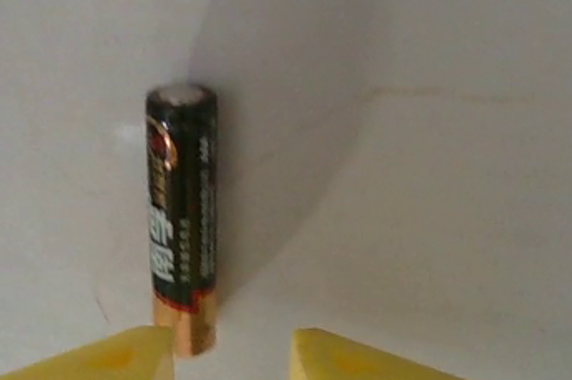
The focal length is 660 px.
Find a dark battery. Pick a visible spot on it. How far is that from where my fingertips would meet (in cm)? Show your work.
Where the fingertips would meet: at (232, 359), depth ≈ 9.4 cm
Dark battery: at (180, 216), depth ≈ 9.6 cm
Ahead = object depth - fingertip depth = 9.6 - 9.4 = 0.2 cm
Right of the fingertips ≈ -0.8 cm
Down from the fingertips ≈ -2.0 cm
Distance = sqrt(ahead^2 + right^2 + down^2) = sqrt(0.2^2 + (-0.8)^2 + (-2.0)^2) = 2.2 cm
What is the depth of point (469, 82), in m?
0.083
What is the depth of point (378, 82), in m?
0.087
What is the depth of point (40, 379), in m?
0.074
